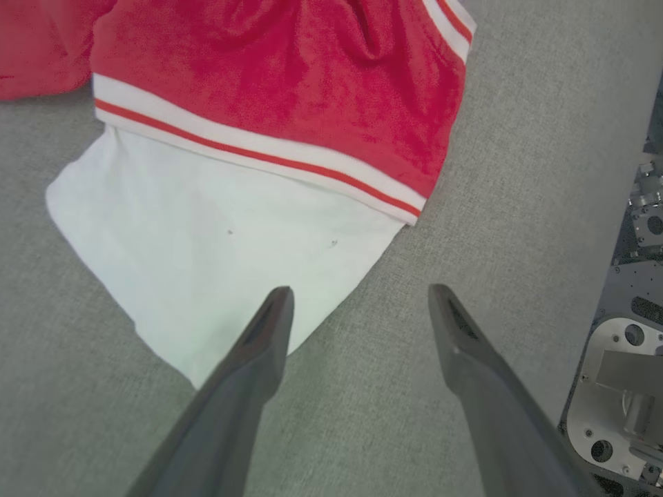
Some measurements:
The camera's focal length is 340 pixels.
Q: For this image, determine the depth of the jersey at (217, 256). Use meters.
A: 0.170
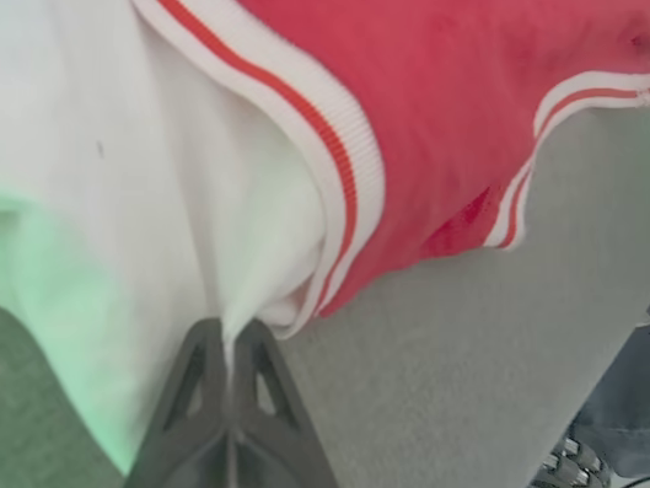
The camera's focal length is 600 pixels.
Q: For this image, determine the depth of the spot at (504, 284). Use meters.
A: 0.228
